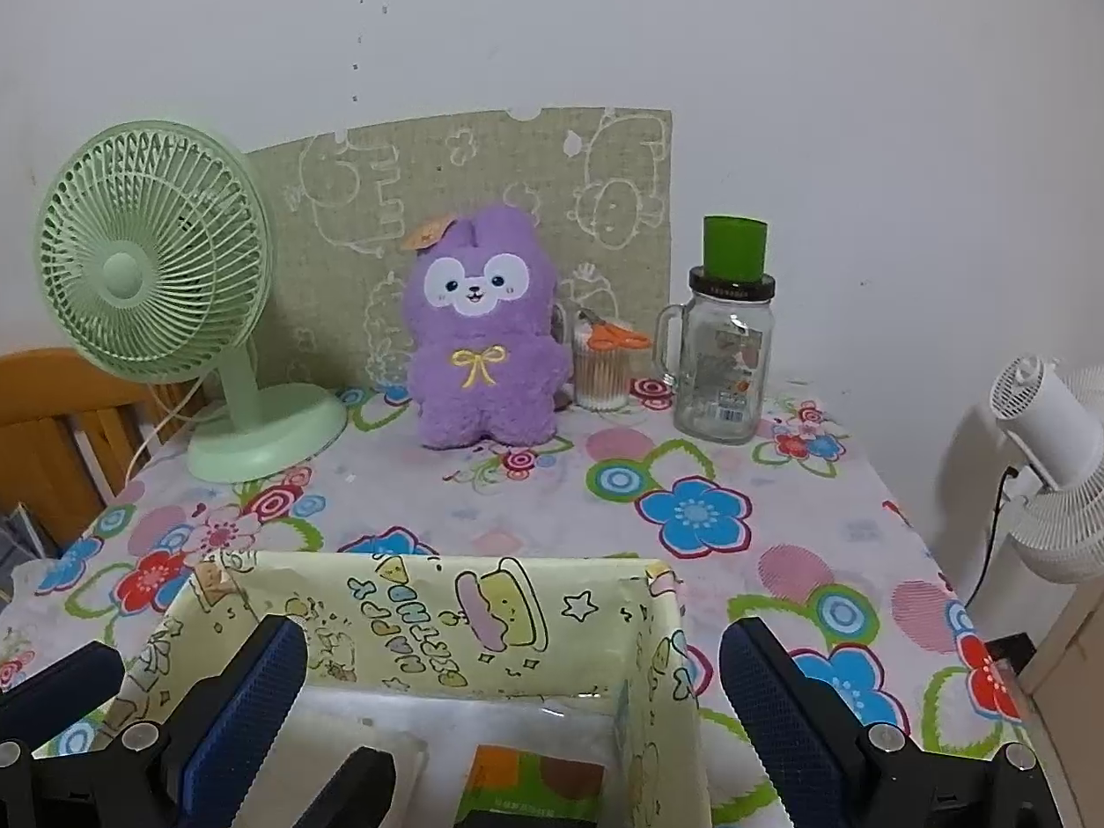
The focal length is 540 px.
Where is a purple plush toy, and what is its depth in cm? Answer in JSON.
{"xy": [489, 368], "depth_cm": 43.3}
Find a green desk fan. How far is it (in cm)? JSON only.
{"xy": [151, 229], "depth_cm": 28.6}
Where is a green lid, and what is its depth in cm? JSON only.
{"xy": [733, 245], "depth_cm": 36.2}
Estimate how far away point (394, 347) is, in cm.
57.0
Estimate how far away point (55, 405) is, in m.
0.587
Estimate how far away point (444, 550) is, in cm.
35.8
